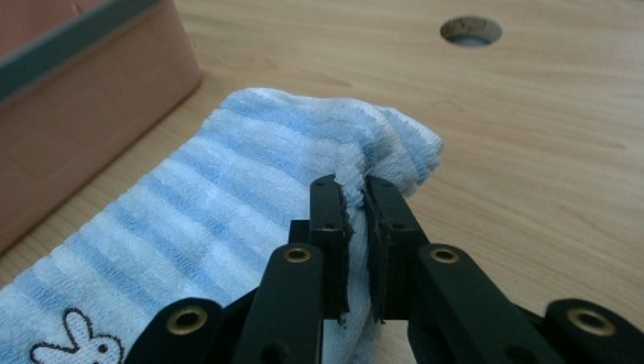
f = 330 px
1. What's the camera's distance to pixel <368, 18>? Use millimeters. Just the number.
311
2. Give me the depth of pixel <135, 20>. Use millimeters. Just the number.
207
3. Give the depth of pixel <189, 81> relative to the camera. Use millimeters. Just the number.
266
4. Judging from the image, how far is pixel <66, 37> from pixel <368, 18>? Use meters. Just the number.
0.239
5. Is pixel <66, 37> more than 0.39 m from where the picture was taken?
Nope
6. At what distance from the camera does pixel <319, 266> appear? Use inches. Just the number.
2.6
